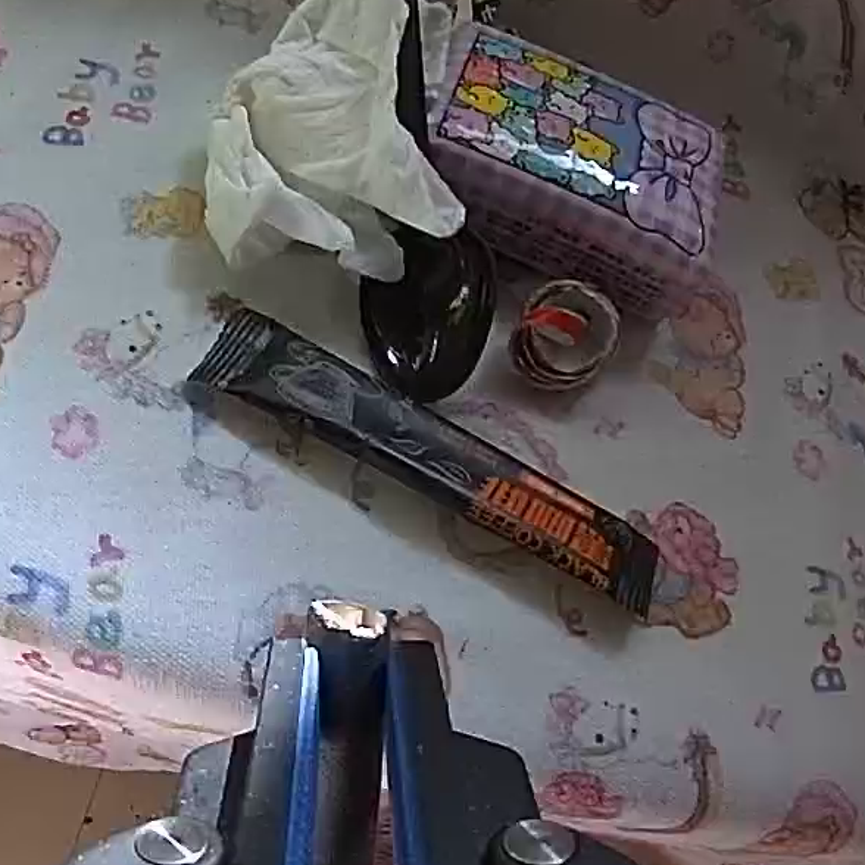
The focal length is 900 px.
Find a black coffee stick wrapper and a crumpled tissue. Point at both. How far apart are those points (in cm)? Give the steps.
Black coffee stick wrapper: at (421, 465), depth ≈ 17.0 cm
Crumpled tissue: at (302, 130), depth ≈ 18.3 cm
Difference in the image plane ≈ 7.4 cm
Depth difference = 18.3 − 17.0 = 1.3 cm
Distance = √(difference in the image plane² + depth difference²) = √(7.4² + 1.3²) = 7.5 cm
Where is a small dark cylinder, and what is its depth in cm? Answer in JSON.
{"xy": [346, 759], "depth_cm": 11.8}
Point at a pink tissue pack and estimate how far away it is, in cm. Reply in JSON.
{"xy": [589, 150], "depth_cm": 19.0}
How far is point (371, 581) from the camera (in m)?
0.17
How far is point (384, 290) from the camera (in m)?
0.18
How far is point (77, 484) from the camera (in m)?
0.16
